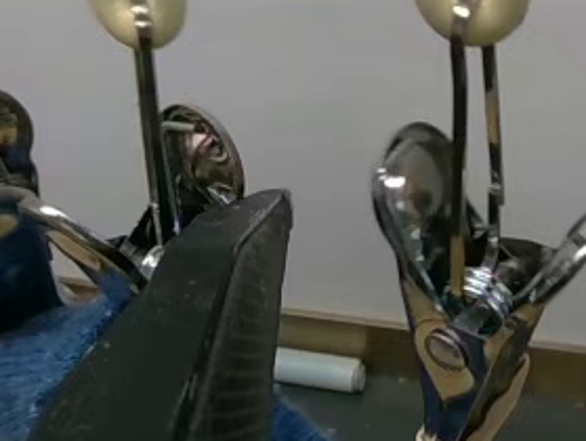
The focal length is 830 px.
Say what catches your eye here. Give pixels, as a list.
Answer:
- empty metal clip [461,318]

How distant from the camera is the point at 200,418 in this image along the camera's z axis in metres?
0.069

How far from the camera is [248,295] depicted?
0.084 m

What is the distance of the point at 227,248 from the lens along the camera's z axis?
0.276ft

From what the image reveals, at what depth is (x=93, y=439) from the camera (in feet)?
0.219

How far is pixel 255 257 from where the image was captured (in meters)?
0.088

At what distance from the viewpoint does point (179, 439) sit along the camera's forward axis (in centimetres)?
6.6

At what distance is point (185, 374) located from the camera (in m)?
0.070
